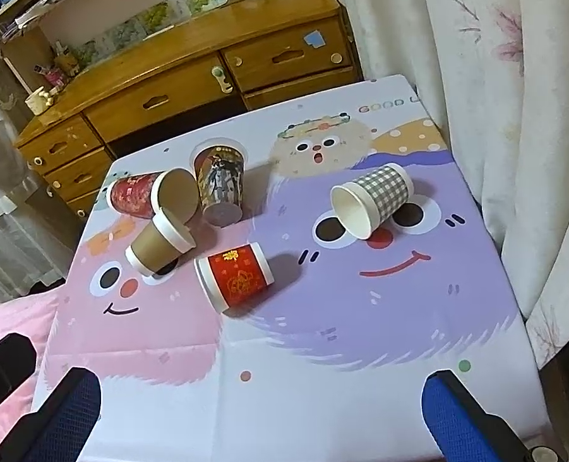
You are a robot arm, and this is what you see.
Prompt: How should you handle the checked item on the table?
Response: Grip it gently around its sides so that it doesn't get crushed.

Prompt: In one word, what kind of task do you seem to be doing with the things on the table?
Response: Tidying

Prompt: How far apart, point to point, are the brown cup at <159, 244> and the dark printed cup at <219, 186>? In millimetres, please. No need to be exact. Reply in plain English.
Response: Best guess: 150mm.

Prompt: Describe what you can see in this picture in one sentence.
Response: Several patterned and coloured paper cups are on a table covered with a pink and purple cartoon-face cloth, with wooden drawers behind it and a pale curtain to the right.

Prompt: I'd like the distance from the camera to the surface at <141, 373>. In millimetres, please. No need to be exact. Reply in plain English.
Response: Somewhere near 548mm.

